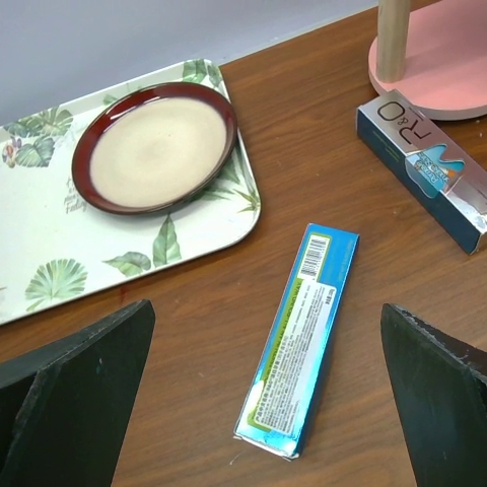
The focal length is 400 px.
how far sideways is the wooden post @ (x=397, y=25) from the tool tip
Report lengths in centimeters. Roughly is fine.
Right by 12 cm.
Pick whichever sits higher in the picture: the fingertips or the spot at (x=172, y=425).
The fingertips.
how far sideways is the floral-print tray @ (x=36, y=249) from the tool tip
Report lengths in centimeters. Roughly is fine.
Left by 28 cm.
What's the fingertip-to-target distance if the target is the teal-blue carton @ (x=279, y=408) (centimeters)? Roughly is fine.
17 cm.
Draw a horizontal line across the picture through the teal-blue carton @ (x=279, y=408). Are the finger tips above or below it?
Above.
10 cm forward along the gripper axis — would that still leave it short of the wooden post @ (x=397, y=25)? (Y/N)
Y.
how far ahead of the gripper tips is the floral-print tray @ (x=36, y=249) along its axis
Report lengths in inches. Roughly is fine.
9 in.
